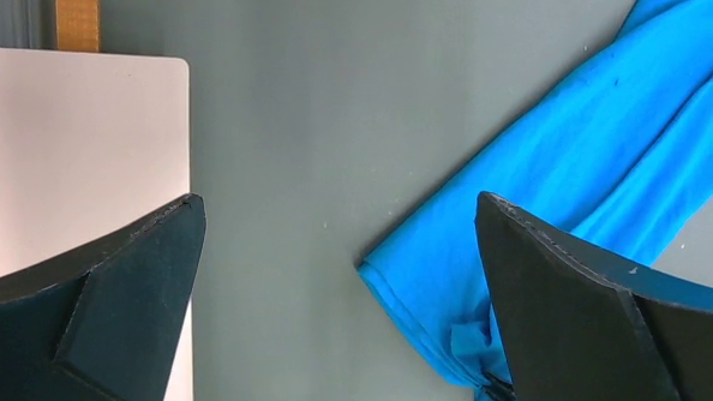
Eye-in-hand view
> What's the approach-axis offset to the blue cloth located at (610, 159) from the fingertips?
15.7 cm forward.
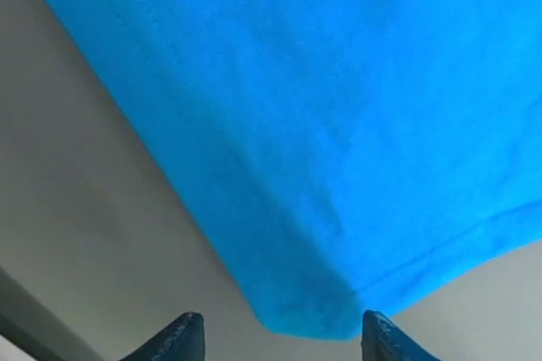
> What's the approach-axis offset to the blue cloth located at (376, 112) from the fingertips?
3.7 cm forward.
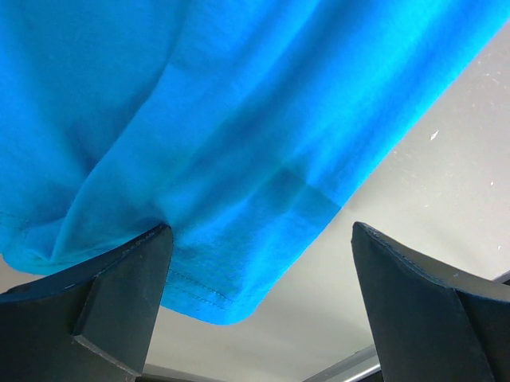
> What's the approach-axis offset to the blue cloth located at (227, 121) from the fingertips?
1.5 cm forward.
